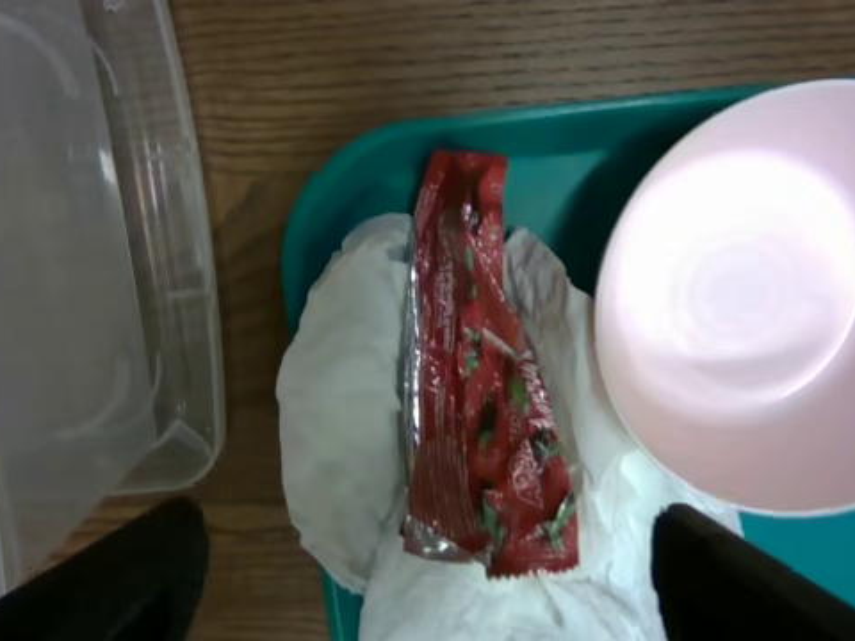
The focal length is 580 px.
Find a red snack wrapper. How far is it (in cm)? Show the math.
Pixel: (474, 373)
Endpoints: (489, 154), (489, 574)
Size in the image = 574 − 154 = 420 px
Actual size ≈ 13.5 cm
Distance from the camera = focal length × actual size ÷ size in the image = 580 × 13.5 ÷ 420 = 18.6 cm
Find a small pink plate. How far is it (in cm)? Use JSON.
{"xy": [797, 283], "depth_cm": 19.5}
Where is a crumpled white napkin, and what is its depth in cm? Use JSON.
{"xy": [342, 428], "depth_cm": 19.2}
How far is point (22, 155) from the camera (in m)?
0.20
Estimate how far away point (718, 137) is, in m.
0.16
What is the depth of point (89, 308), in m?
0.21
